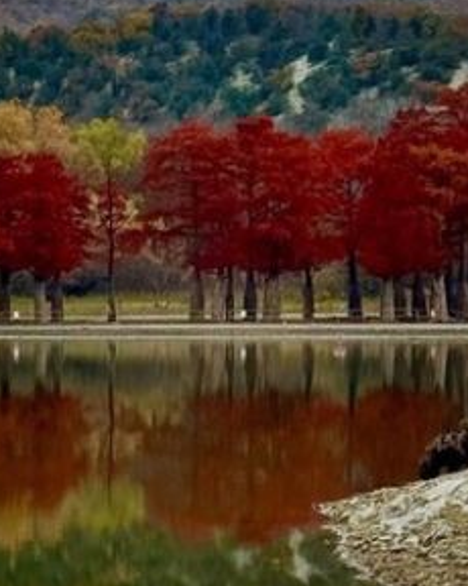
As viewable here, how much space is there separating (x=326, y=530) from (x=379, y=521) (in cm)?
74

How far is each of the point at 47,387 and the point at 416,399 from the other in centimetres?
1174

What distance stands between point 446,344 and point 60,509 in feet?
159

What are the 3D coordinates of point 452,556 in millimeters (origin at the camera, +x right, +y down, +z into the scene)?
(2441, 2940, 23329)

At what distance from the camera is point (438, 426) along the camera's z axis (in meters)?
40.9

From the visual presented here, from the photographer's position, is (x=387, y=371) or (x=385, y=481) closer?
(x=385, y=481)

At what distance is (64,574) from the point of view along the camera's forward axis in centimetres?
2398

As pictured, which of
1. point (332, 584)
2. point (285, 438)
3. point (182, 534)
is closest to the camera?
point (332, 584)

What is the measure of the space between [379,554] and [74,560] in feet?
12.1

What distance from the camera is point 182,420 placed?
44.9 meters

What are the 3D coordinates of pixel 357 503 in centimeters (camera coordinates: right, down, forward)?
(172, 294, 2916)

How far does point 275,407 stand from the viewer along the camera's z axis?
4770cm

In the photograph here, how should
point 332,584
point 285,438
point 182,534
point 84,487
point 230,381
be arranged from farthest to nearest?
1. point 230,381
2. point 285,438
3. point 84,487
4. point 182,534
5. point 332,584

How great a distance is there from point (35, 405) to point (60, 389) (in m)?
5.82

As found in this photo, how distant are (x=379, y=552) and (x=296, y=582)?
2224 millimetres

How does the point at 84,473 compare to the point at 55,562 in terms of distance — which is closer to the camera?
the point at 55,562

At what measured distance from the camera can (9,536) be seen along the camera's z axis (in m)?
27.0

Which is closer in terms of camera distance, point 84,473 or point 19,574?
point 19,574

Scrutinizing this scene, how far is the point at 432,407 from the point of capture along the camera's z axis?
4578 centimetres

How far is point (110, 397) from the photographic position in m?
51.8

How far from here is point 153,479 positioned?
33.8 m

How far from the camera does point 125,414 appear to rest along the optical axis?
46615 millimetres

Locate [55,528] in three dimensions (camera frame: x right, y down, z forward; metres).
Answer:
(-2.39, 3.16, 28.09)
